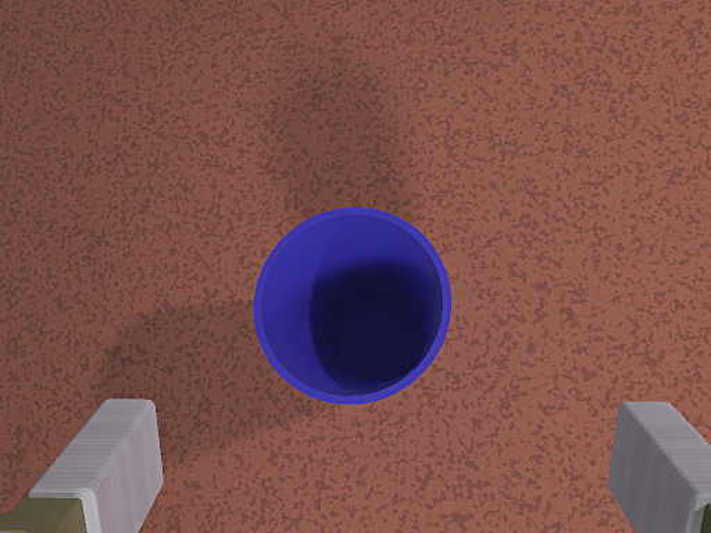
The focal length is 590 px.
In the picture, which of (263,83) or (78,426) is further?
(263,83)

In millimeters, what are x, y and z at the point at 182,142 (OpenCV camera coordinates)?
(-108, -77, 369)

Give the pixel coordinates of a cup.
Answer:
(352, 306)

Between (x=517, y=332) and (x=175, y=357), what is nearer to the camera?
(x=517, y=332)

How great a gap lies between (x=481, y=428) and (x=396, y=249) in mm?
115

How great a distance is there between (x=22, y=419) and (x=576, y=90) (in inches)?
14.50

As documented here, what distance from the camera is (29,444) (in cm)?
33.6

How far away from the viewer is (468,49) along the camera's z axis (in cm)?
35.4

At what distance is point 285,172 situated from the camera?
353mm

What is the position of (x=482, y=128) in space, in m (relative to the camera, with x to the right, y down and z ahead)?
(0.073, -0.079, 0.340)

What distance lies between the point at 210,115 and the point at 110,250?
10.3 cm

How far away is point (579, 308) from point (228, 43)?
26.8 cm

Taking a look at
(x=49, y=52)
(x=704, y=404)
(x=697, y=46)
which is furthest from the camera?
(x=49, y=52)

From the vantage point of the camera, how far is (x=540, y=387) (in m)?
0.30

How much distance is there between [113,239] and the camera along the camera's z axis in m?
0.36

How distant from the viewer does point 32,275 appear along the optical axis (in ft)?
1.19

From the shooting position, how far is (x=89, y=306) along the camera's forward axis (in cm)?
35.1

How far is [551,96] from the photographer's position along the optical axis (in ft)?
1.11
